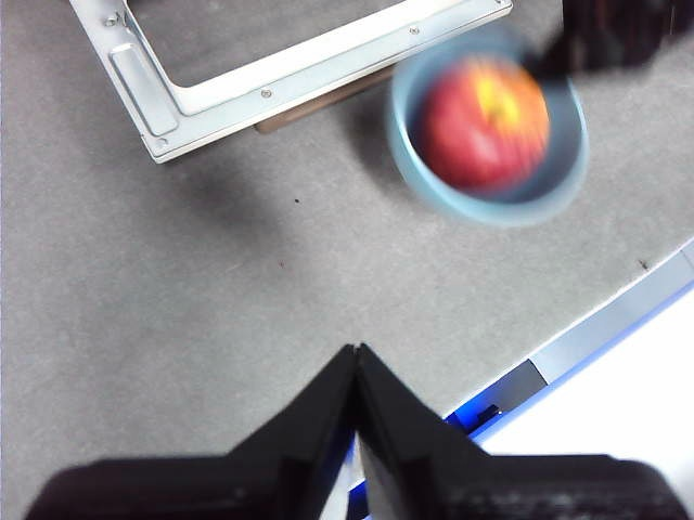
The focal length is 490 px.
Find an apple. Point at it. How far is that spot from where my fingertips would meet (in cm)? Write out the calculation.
Where the fingertips would meet: pixel (358, 378), depth ≈ 12.3 cm
Apple: pixel (483, 138), depth ≈ 31.1 cm
Ahead = object depth - fingertip depth = 31.1 - 12.3 = 18.8 cm
Right of the fingertips ≈ 8.0 cm
Down from the fingertips ≈ -10.7 cm
Straight-line distance = √(ahead² + right² + down²) = √(18.8² + 8.0² + (-10.7)²) = 23.1 cm
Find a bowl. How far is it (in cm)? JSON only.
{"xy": [531, 203], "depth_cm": 31.6}
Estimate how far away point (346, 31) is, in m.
0.355
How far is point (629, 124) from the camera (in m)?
0.415
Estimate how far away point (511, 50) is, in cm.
33.9
